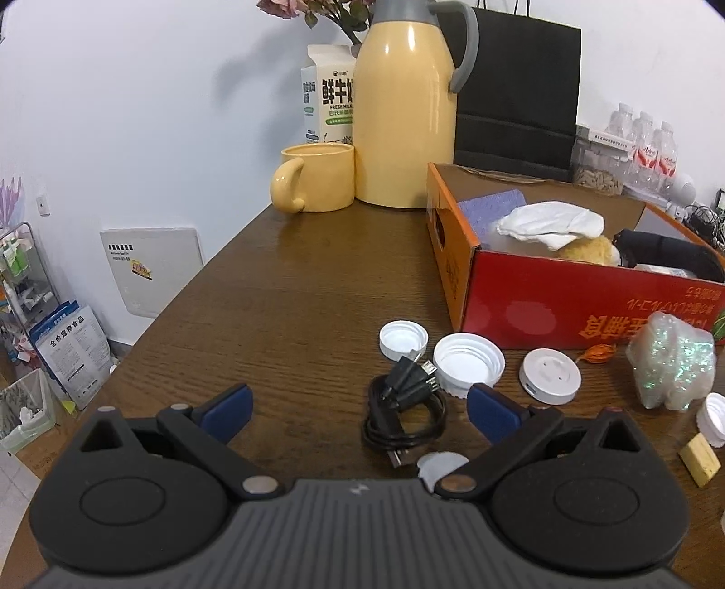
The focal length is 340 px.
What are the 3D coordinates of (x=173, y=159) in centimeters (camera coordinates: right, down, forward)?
(-46.3, -35.4, 68.9)

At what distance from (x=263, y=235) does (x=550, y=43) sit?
53.1 centimetres

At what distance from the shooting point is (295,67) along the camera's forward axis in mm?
545

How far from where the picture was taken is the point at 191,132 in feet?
2.121

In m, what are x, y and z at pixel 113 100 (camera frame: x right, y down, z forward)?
(-0.667, -0.544, 0.600)

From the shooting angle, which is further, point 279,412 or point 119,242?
point 119,242

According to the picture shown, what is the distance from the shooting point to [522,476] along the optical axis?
0.189ft

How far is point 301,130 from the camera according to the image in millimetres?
620

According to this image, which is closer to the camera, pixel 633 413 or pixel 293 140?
pixel 633 413

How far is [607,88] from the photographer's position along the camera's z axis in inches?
17.38

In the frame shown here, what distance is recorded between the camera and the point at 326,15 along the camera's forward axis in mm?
369

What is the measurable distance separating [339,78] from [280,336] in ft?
1.296

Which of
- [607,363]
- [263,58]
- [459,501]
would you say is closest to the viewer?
[459,501]

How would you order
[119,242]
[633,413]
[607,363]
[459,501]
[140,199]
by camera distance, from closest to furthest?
[459,501]
[633,413]
[607,363]
[140,199]
[119,242]

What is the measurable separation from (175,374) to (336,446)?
0.378ft

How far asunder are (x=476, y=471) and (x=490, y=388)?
63 millimetres

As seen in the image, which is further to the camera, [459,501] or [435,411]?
[435,411]

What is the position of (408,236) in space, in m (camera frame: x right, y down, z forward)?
(0.050, -0.071, 0.354)

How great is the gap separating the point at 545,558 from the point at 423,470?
0.338 ft

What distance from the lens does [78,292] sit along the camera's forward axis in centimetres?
104.1

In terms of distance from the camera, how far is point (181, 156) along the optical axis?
684 mm

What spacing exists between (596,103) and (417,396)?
2.308ft

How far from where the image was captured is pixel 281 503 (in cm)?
5.3
